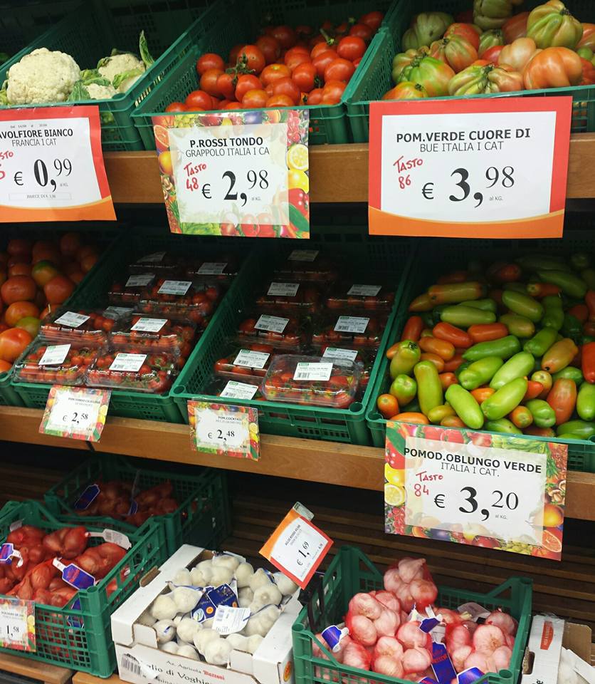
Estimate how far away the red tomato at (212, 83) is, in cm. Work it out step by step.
Opposite edges: (215, 68), (210, 95)
Actual size: about 6.2 cm
Size in the image = sqrt((215 - 210)^2 + (95 - 68)^2) = 27 px
Focal length: about 680 px
Distance from the camera = focal length * actual size / size in the image = 680 * 6.2 / 27 = 156.1 cm
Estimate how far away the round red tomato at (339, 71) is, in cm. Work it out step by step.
Opposite edges: (324, 70), (354, 70)
Actual size: about 6.6 cm
Size in the image = 354 - 324 = 30 px
Distance from the camera = focal length * actual size / size in the image = 680 * 6.6 / 30 = 149.6 cm
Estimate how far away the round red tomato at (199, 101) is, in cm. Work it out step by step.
Opposite edges: (185, 100), (213, 100)
Actual size: about 6.4 cm
Size in the image = 213 - 185 = 28 px
Distance from the camera = focal length * actual size / size in the image = 680 * 6.4 / 28 = 155.4 cm
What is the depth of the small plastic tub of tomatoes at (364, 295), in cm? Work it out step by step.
Opposite edges: (328, 296), (395, 297)
Actual size: about 17.9 cm
Size in the image = sqrt((395 - 328)^2 + (297 - 296)^2) = 67 px
Distance from the camera = focal length * actual size / size in the image = 680 * 17.9 / 67 = 181.7 cm
